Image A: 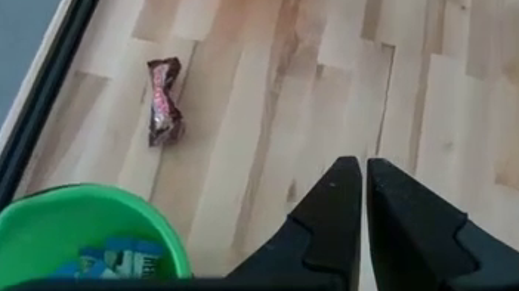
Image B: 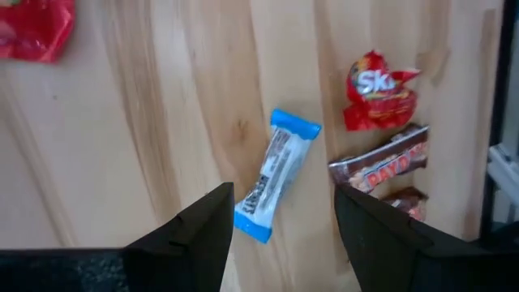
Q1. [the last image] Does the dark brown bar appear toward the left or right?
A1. right

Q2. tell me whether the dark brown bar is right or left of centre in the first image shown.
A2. left

